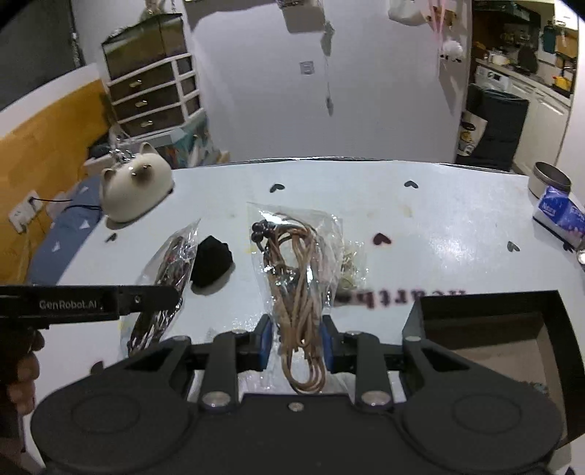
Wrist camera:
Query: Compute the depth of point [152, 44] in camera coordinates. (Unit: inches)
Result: About 26.1 inches from the camera.
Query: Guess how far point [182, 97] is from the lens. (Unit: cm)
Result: That's 83.7 centimetres.
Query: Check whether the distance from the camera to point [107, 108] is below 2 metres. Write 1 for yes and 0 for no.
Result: 1
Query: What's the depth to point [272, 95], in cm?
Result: It's about 99.1 centimetres away.
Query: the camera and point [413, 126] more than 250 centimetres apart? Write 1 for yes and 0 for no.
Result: 0
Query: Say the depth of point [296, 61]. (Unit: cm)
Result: About 87.4 centimetres.
